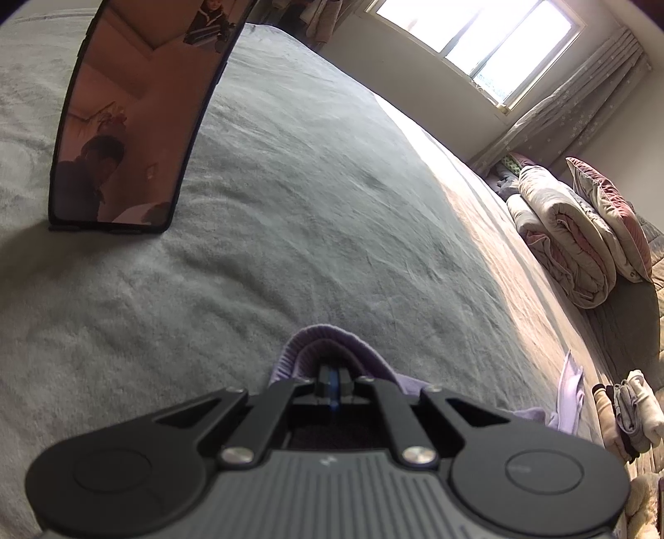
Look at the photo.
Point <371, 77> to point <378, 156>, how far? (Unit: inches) The distance from point <371, 77> to point <378, 156> is 82.4 in.
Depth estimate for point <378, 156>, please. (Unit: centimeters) Point <378, 156> lies at roughly 47.2 cm from the camera.
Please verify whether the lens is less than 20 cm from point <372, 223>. no
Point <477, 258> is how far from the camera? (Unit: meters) The estimated depth of point <477, 258> from the camera is 0.443 m.
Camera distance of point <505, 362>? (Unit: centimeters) From the lens, point <505, 362> is about 28.9 cm away.
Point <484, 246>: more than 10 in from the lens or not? yes
